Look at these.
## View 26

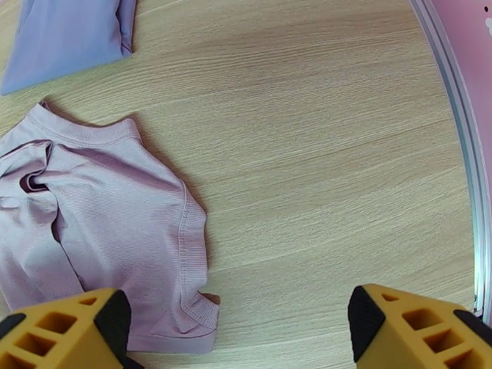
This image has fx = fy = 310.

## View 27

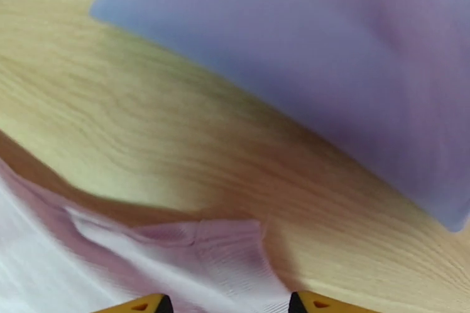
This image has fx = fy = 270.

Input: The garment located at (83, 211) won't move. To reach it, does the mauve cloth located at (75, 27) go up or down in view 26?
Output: Down
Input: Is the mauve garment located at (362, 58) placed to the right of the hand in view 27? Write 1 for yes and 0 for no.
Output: 1
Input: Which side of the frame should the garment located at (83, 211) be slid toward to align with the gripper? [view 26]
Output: Right
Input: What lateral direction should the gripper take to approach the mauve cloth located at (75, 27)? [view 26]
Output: Left
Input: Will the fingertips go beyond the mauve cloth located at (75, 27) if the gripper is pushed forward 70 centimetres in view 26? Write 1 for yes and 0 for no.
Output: 1
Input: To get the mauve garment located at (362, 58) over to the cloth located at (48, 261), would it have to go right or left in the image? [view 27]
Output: Left
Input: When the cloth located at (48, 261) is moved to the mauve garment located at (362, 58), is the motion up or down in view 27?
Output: Up
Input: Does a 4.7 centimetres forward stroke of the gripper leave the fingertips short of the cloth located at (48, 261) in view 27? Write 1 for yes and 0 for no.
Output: 0
